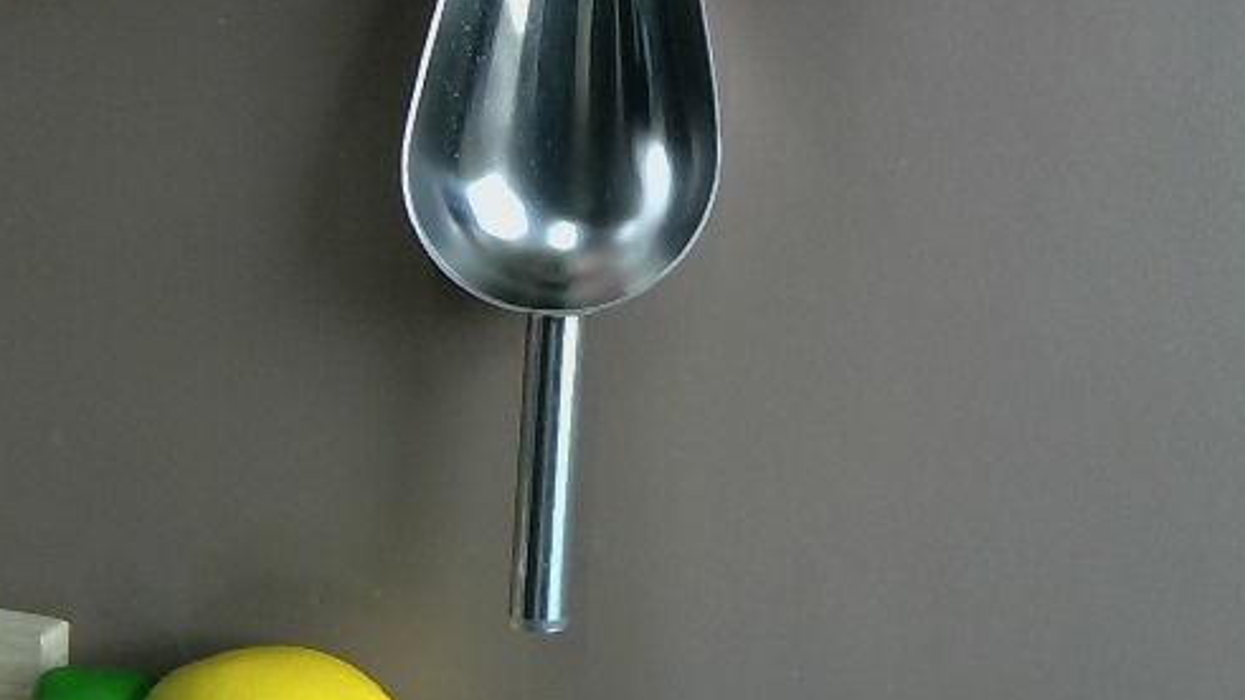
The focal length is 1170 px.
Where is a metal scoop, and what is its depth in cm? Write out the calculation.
Position in the image: (561, 148)
Edge pixels: (427, 249), (685, 249)
Apparent span = 685 − 427 = 258 px
Physical span ≈ 7.8 cm
Distance from the camera = focal length × physical span / apparent span = 1170 × 7.8 / 258 = 35.4 cm
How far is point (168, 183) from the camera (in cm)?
40.6
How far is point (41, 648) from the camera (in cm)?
40.6
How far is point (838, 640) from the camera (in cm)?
40.2
